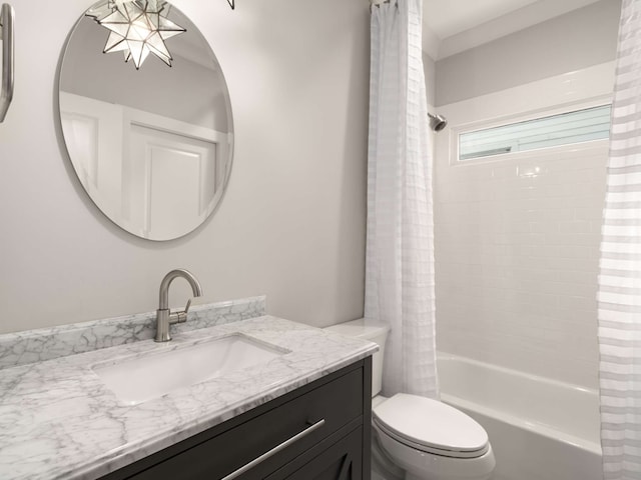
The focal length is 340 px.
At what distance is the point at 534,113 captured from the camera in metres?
2.21

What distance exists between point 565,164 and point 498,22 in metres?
1.06

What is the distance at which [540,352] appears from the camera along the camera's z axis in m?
2.16

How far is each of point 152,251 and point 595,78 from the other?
251 cm

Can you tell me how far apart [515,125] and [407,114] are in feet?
3.57

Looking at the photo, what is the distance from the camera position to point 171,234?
1123 millimetres

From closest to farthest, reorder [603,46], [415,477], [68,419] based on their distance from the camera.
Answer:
[68,419]
[415,477]
[603,46]

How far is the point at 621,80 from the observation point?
1.33m

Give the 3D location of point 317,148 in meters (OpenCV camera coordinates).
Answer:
(-0.01, -0.44, 1.63)

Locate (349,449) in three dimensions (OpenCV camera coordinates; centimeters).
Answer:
(8, 56, 91)

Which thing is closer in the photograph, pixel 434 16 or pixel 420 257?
pixel 420 257

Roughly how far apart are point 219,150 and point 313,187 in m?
0.50

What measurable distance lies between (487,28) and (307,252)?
2060 mm

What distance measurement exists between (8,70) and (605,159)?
2555 millimetres

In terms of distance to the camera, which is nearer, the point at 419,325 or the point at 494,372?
the point at 419,325

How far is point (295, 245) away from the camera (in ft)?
5.02

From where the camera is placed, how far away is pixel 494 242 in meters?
2.35

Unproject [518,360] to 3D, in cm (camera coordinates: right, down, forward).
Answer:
(130, 79, 224)

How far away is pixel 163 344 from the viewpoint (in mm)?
995

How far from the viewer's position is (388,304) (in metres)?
1.71

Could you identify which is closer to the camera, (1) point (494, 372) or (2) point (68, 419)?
(2) point (68, 419)

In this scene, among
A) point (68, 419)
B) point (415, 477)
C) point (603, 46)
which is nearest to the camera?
point (68, 419)

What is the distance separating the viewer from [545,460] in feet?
5.24
